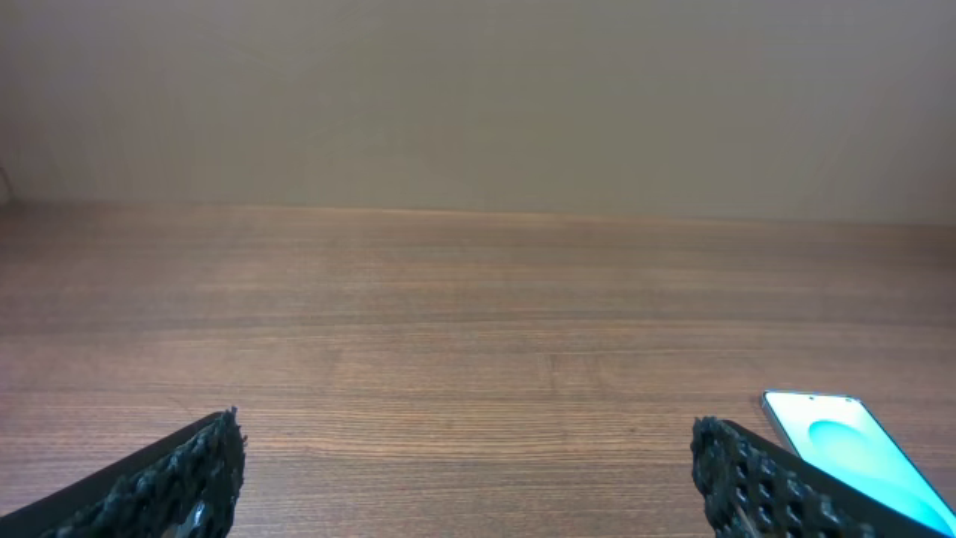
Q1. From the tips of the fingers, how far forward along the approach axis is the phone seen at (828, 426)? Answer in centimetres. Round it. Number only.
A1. 17

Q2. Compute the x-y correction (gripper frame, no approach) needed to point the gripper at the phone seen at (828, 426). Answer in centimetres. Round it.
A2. 24 right and 16 down

